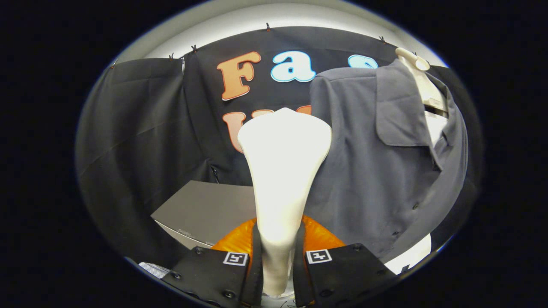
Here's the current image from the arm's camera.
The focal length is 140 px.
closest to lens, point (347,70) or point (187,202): Point (347,70)
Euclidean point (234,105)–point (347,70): 72.9cm
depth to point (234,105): 73.4cm
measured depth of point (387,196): 14.0cm
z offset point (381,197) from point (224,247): 7.1cm
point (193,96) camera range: 68.1cm
